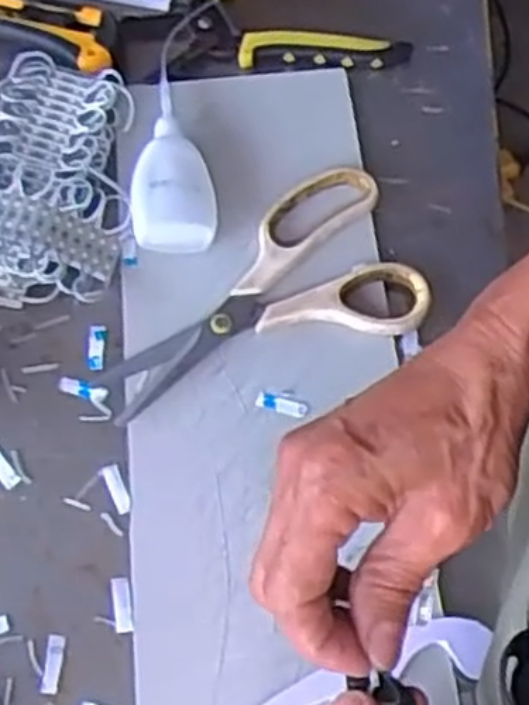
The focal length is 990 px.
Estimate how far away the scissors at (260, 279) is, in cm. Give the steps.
Opposite edges: (94, 385), (424, 275)
Real size across the view ~ 18.3 cm
Size in pixels = sqrt((424 - 94)**2 + (385 - 275)**2) = 348 px
Depth = focal length * real size / size in pixels = 990 * 18.3 / 348 = 52.1 cm
